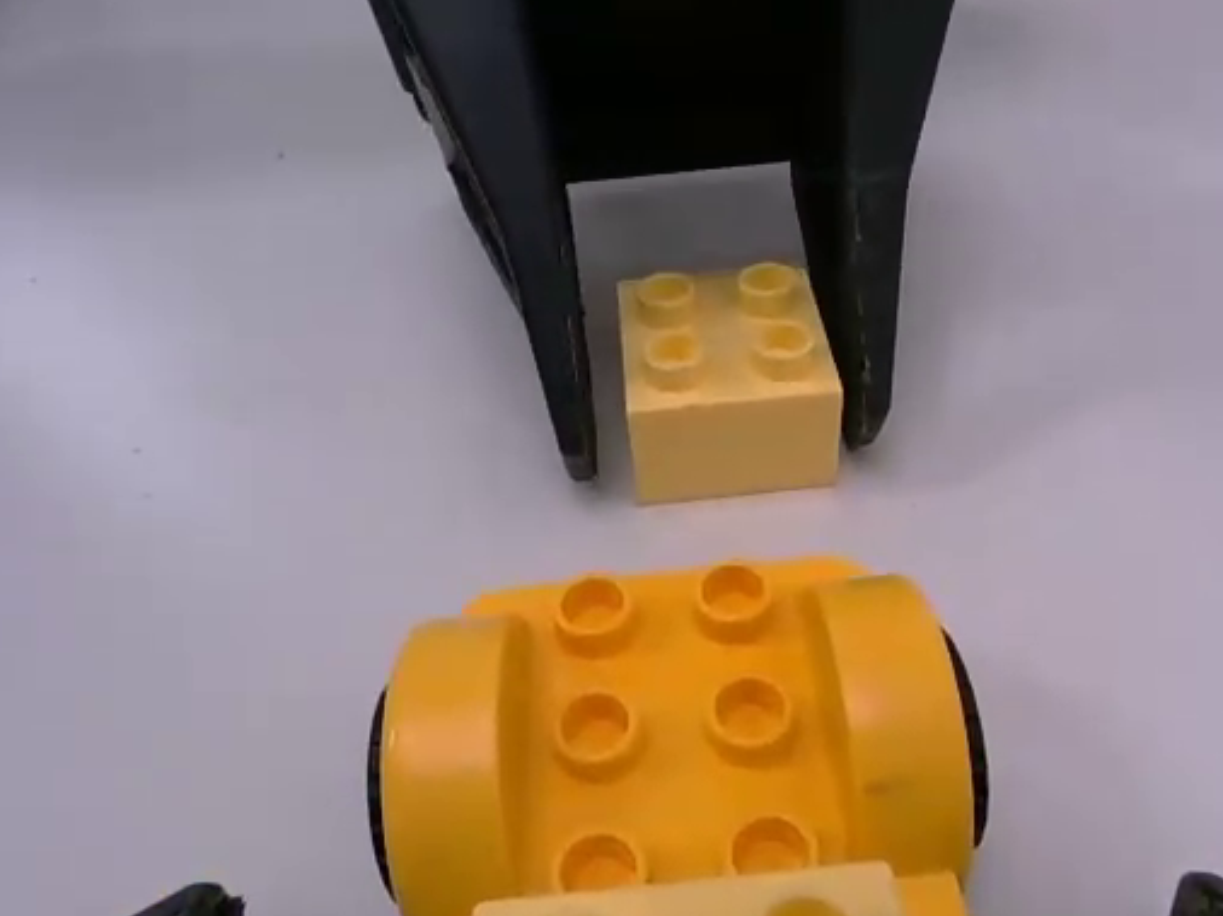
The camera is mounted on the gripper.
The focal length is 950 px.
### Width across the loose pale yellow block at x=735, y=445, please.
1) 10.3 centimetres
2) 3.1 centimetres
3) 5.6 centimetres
2)

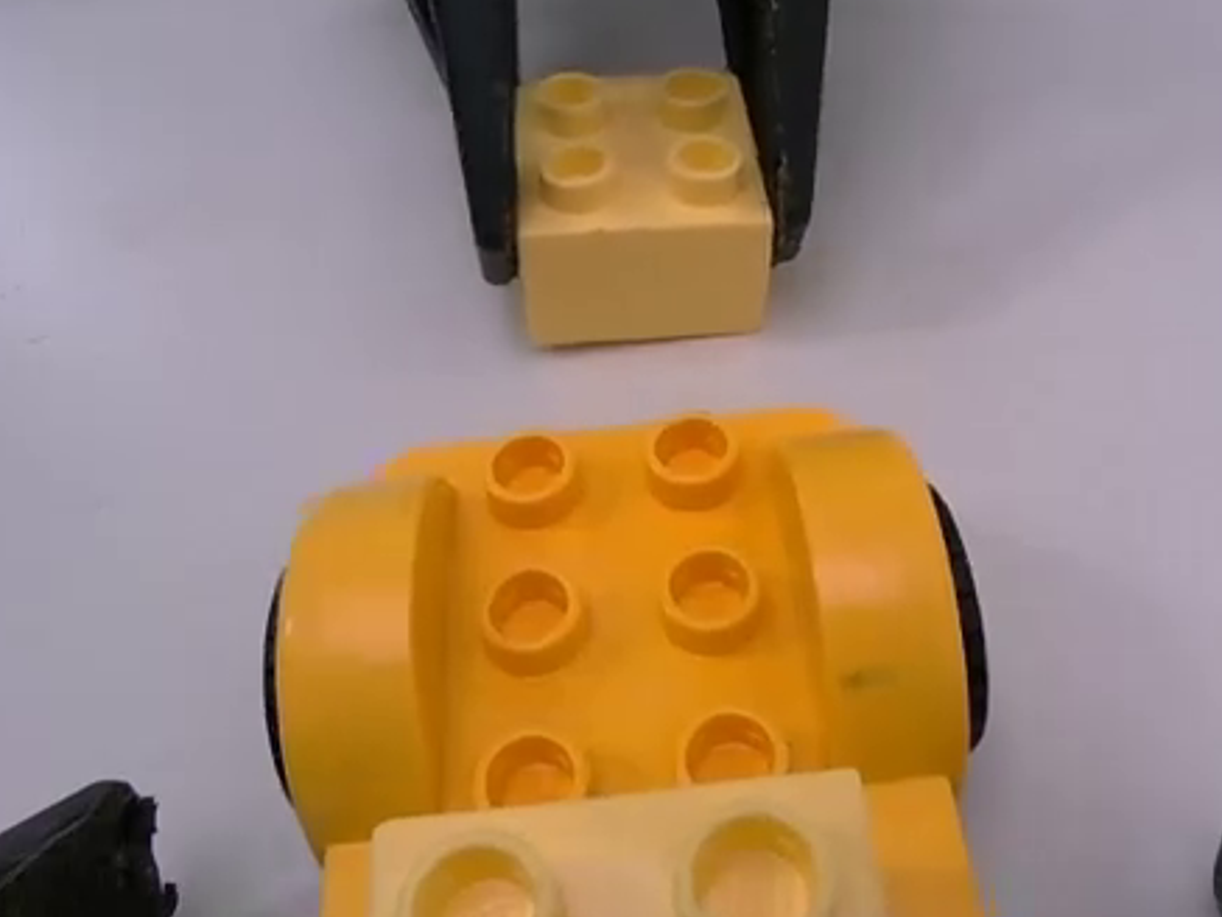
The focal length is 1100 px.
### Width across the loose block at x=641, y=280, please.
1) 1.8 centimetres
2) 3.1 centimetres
2)

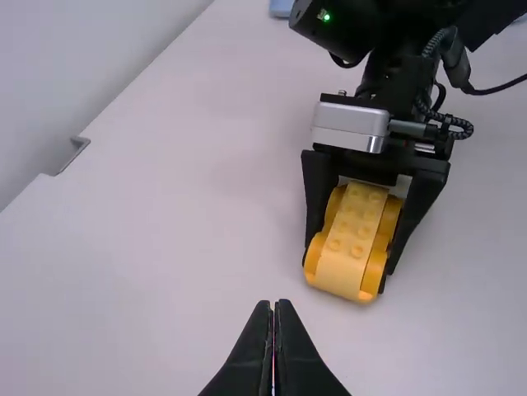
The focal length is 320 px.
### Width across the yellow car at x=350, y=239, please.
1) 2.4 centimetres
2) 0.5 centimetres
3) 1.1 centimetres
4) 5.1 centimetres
4)

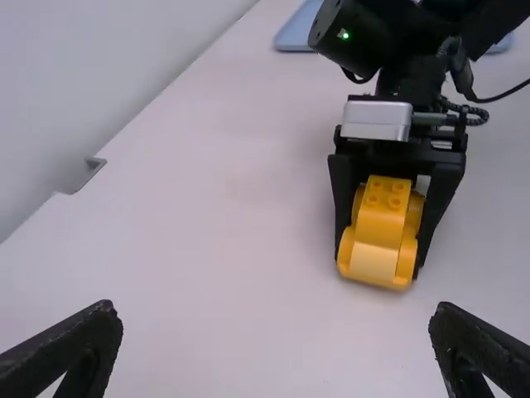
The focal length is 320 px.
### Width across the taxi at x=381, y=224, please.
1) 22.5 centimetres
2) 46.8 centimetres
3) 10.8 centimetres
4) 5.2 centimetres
4)

